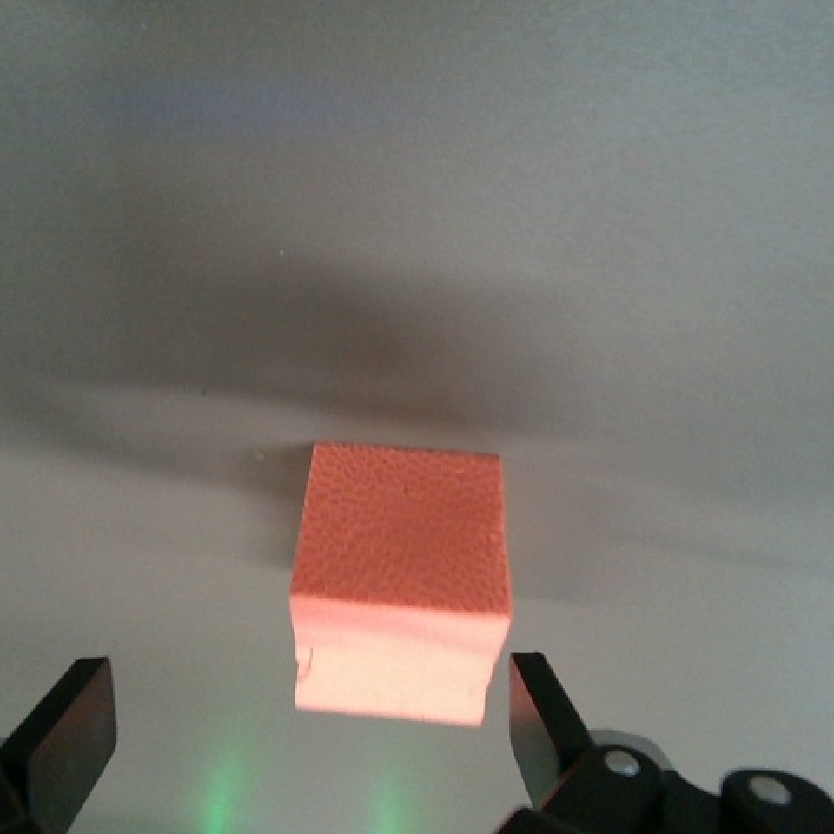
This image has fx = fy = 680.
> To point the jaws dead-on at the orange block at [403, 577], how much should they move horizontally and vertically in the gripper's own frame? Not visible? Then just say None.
Translate 23 mm to the right and 16 mm up.
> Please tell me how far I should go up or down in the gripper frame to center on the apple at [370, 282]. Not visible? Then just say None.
None
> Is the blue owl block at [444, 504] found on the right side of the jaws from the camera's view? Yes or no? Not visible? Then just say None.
None
